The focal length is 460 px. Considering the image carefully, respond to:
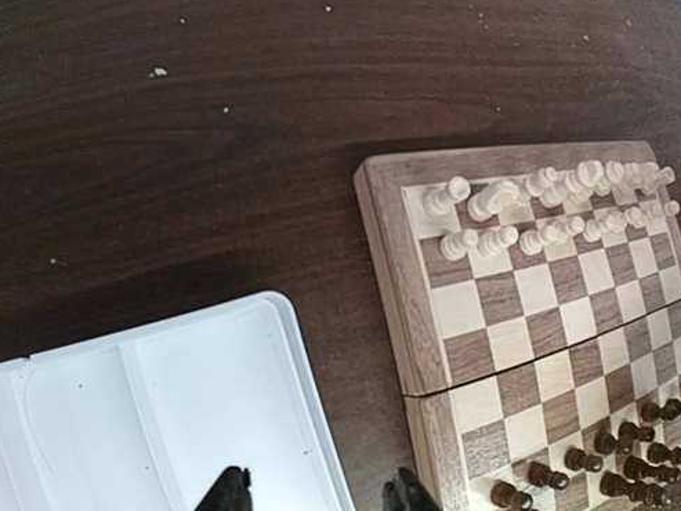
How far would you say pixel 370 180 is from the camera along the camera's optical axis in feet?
0.891

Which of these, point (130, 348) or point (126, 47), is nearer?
point (130, 348)

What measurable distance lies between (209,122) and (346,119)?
91 millimetres

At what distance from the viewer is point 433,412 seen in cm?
24.8

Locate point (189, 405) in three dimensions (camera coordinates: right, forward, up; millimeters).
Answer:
(-82, 239, -83)

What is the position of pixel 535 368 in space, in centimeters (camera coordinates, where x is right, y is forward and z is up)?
(12.3, 27.2, -7.1)

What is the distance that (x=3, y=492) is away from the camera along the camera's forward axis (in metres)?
0.195

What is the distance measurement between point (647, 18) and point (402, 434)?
22.83 inches

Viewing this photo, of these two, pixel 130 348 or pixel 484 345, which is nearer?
pixel 130 348

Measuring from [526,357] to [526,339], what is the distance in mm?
11

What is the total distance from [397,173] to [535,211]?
0.338 ft

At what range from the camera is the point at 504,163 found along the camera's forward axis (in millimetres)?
301

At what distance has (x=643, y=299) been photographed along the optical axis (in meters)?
0.311

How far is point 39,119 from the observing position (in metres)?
0.251

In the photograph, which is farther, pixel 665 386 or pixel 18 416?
pixel 665 386

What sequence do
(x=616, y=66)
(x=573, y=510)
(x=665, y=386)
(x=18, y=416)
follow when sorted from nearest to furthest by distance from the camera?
(x=18, y=416), (x=573, y=510), (x=665, y=386), (x=616, y=66)

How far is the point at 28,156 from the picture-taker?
24.4 cm

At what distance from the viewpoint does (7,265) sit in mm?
228

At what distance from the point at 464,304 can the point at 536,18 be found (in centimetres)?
30.8

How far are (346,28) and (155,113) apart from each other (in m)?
0.157

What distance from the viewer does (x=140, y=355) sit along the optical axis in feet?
0.777

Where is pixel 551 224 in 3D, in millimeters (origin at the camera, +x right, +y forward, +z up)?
(144, 296, 21)

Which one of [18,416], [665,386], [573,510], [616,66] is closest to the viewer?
[18,416]
